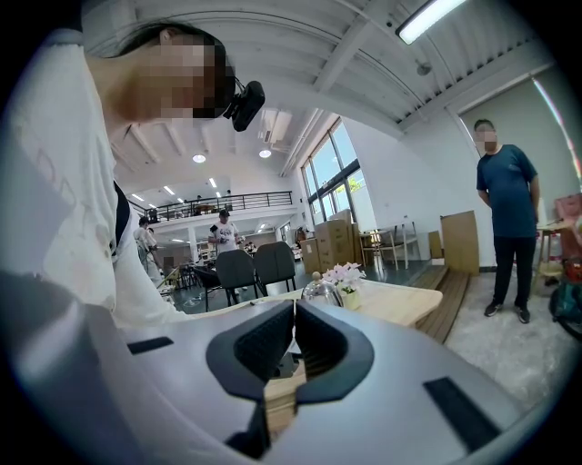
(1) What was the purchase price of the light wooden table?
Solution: The photo cannot show its price.
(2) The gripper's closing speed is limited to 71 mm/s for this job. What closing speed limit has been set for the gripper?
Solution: The gripper's closing speed limit is 71 mm/s.
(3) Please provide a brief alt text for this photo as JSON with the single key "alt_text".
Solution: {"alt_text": "Fisheye view past dark gripper jaws toward a wooden table with flowers, with people and cardboard boxes in a bright, high-ceilinged room."}
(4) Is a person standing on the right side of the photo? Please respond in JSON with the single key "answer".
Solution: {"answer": "yes"}
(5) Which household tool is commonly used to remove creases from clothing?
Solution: A clothes iron.
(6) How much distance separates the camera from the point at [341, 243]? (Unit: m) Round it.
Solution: approx. 2.7 m
